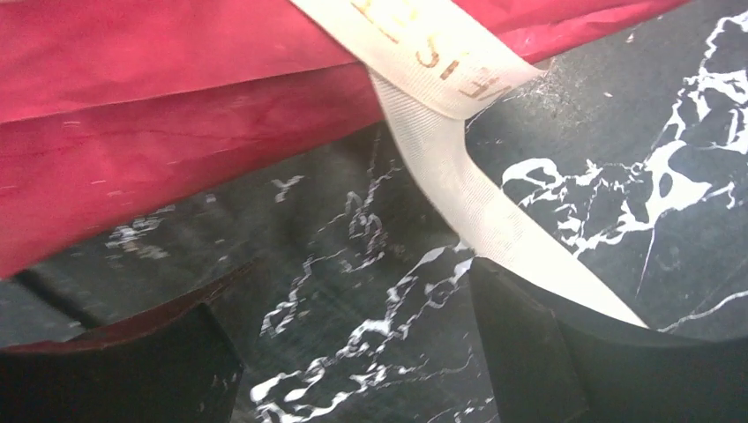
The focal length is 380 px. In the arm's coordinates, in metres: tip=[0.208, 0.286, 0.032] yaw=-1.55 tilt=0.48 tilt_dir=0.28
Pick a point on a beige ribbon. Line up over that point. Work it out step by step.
Beige ribbon: pixel (445, 68)
Going straight down, the gripper lands at: (362, 237)
Offset right in the picture ≈ 0.028 m
Offset up in the picture ≈ 0.071 m
Picture right, in the arm's axes = (cos(yaw), sin(yaw)) = (cos(-1.55), sin(-1.55)) = (0.021, -1.000)
Picture up, in the arm's axes = (-sin(yaw), cos(yaw)) = (1.000, 0.021)
Move = offset right × picture right + offset up × picture up = 0.028 × (0.021, -1.000) + 0.071 × (1.000, 0.021) = (0.072, -0.027) m
New position = tip + move = (0.208, 0.286) + (0.072, -0.027) = (0.280, 0.259) m
Distance to move = √(0.072² + (-0.027)²) = 0.077 m
Lined up before moving (within 0.02 m)? 0.077 ≥ 0.02, so no
